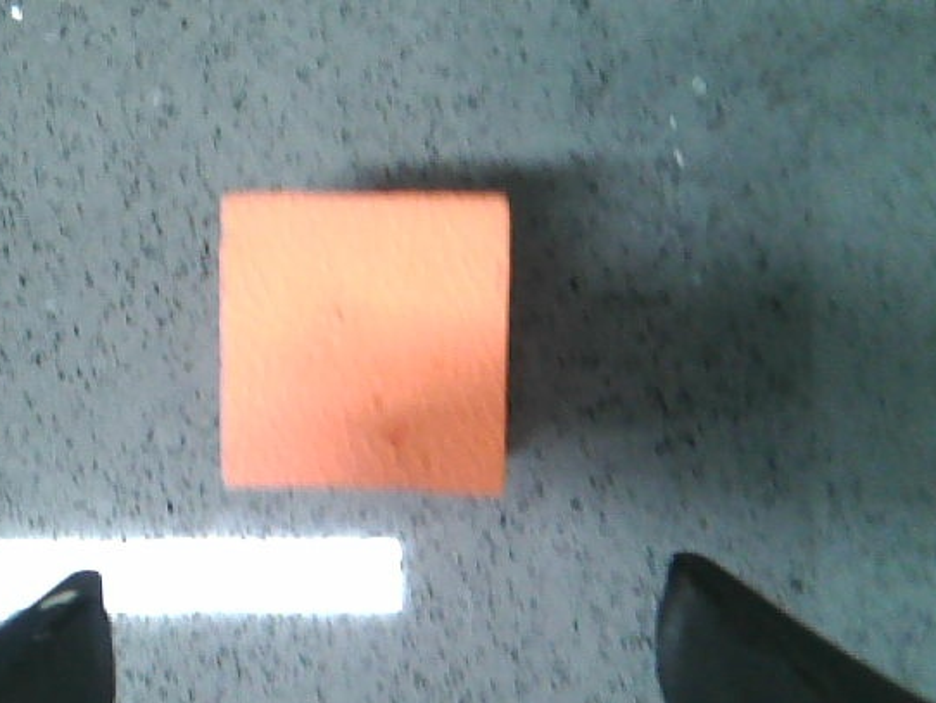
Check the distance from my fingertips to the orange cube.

approx. 3 inches

